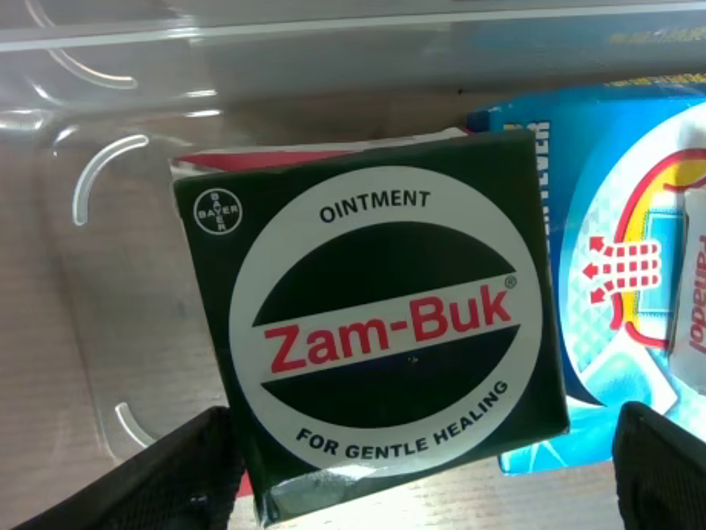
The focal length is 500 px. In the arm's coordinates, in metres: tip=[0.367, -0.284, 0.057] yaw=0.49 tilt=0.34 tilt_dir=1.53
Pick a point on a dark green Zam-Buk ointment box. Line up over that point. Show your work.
Dark green Zam-Buk ointment box: at (370, 251)
Where the gripper would land: (412, 431)
Error right in the picture ≈ -0.008 m
Error up in the picture ≈ 0.036 m
Picture right, in the arm's axes = (cos(yaw), sin(yaw)) = (cos(0.49), sin(0.49)) = (0.882, 0.471)
Picture up, in the arm's axes = (-sin(yaw), cos(yaw)) = (-0.471, 0.882)
Move = error right × picture right + error up × picture up = -0.008 × (0.882, 0.471) + 0.036 × (-0.471, 0.882) = (-0.024, 0.028) m
Target = tip + move = (0.367, -0.284) + (-0.024, 0.028) = (0.343, -0.256) m
Length of the move = √((-0.024)² + 0.028²) = 0.037 m
Lined up already (within 0.02 m)? 0.037 ≥ 0.02, so no
